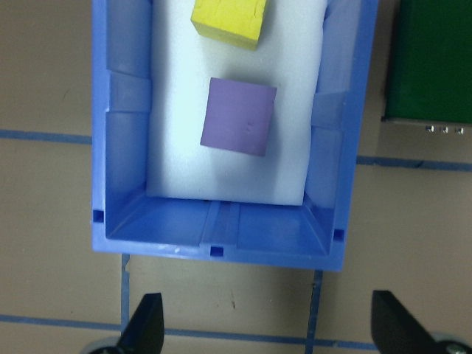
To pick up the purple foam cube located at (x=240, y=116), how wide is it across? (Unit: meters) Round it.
Close to 0.06 meters.

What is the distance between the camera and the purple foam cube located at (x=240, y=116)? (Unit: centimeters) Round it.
The camera is 29 centimeters from the purple foam cube located at (x=240, y=116).

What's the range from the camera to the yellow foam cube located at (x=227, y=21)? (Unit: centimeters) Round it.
Estimated at 28 centimeters.

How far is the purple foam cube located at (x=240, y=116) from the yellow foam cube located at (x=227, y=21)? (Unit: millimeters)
Around 78 millimeters.

